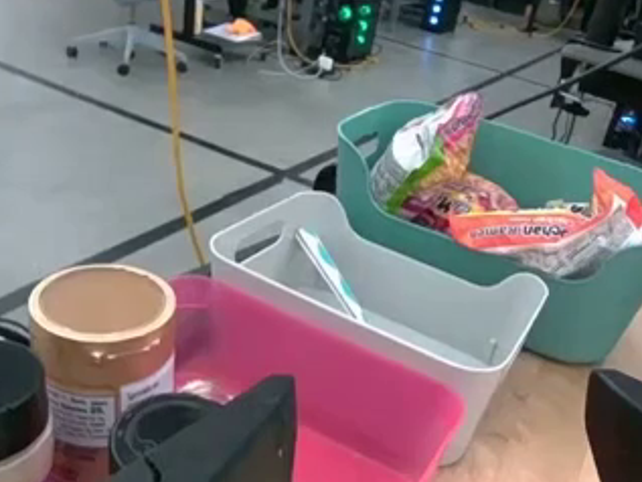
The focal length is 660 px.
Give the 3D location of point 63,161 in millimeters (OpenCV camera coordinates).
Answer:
(-1002, -310, 2682)

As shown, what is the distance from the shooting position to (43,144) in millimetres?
2793

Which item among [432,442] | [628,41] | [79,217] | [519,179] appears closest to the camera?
[432,442]

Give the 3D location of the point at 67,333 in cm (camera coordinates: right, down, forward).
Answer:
(-9.6, 3.6, 25.8)

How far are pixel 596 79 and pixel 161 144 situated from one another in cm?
229.8

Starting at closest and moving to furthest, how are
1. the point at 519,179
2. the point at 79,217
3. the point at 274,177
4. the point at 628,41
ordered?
1. the point at 519,179
2. the point at 628,41
3. the point at 79,217
4. the point at 274,177

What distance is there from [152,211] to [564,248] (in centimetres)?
215.0

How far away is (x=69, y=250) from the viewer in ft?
6.920

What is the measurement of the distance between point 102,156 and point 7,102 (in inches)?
28.43

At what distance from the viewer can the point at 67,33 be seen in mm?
4318

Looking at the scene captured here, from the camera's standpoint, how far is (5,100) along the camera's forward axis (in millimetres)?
3179

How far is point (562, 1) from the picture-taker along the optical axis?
599.7 centimetres

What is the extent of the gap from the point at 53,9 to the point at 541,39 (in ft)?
13.801

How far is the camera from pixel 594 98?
1025mm

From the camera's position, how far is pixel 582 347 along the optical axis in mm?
467

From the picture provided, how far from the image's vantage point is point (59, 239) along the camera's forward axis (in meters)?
2.163

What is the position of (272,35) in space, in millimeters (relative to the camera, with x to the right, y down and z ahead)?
(-326, -1422, 4683)

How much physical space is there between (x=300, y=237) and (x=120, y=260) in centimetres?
172.5

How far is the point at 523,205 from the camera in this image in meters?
0.602

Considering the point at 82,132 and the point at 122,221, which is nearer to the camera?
the point at 122,221

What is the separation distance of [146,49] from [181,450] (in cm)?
450.5

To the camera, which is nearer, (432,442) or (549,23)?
(432,442)

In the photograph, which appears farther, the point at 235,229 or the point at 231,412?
the point at 235,229
